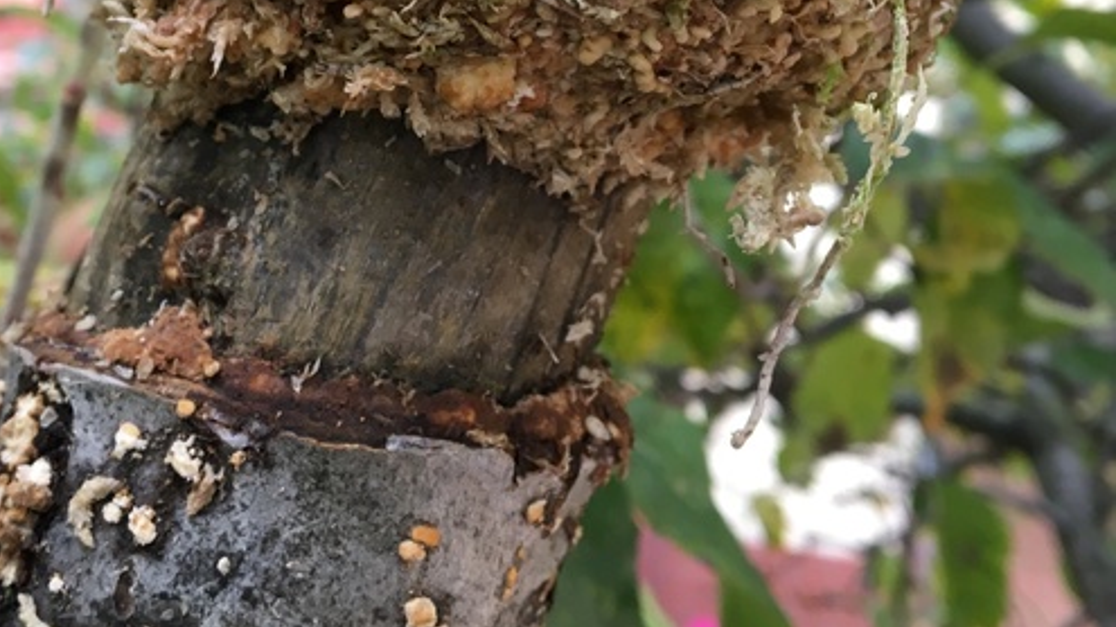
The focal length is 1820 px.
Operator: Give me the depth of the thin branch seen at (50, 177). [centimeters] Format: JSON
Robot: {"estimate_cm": 30.2}
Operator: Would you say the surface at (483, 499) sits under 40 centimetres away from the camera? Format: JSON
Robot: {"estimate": true}
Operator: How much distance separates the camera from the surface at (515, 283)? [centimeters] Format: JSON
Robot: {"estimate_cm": 19.8}
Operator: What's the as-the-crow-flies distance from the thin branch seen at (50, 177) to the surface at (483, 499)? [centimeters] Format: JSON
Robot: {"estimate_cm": 13.2}
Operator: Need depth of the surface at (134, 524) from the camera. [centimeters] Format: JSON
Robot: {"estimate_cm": 18.5}
